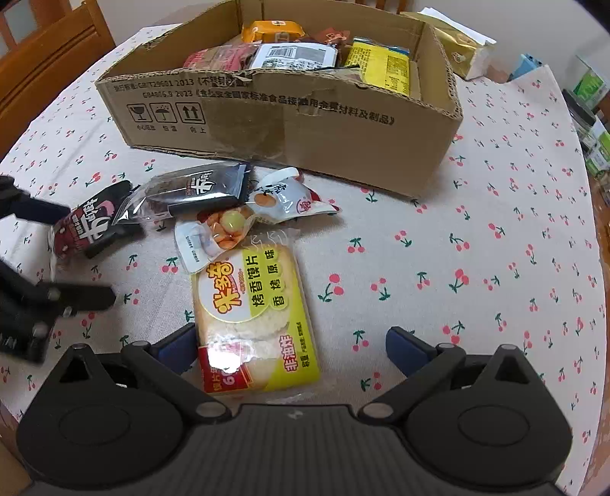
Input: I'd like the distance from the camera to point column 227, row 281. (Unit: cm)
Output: ~14.3 cm
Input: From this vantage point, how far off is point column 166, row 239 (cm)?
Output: ~17.5 cm
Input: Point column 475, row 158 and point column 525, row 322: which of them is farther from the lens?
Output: point column 475, row 158
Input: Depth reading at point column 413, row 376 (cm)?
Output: ~7.0 cm
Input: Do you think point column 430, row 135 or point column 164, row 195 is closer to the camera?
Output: point column 430, row 135
